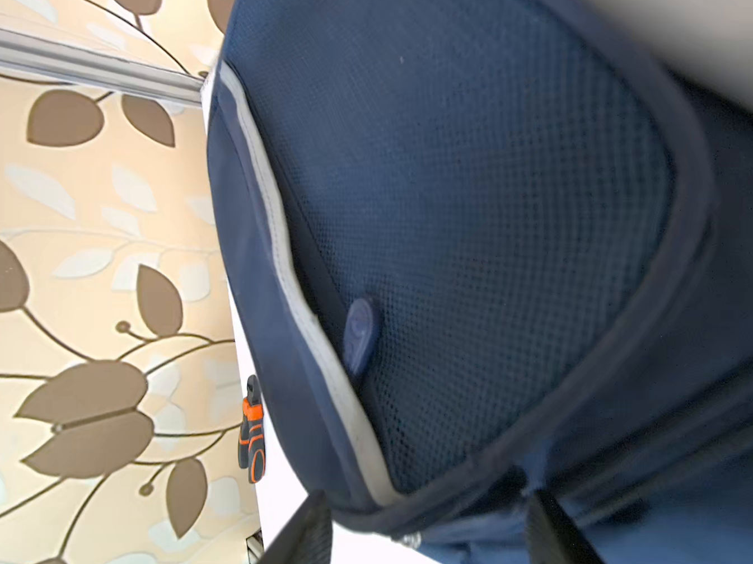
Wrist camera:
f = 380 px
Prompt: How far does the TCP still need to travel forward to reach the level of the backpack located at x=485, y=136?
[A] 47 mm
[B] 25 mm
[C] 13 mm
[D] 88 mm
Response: B

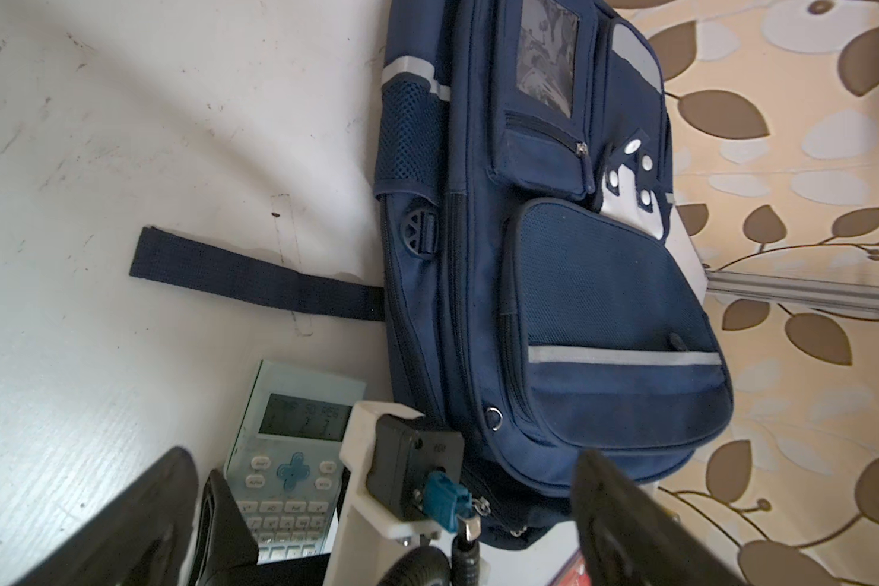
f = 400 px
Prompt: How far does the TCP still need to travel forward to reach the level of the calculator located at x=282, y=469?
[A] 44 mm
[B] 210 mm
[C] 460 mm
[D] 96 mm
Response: D

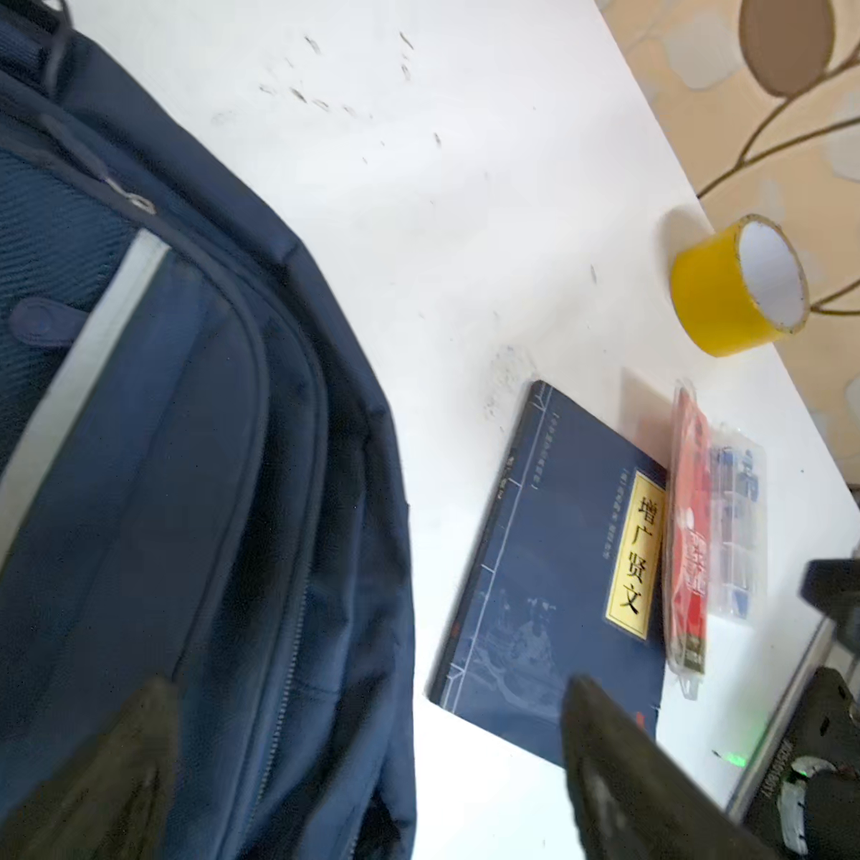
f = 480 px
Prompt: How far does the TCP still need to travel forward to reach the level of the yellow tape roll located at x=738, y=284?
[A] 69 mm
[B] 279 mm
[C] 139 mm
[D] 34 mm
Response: B

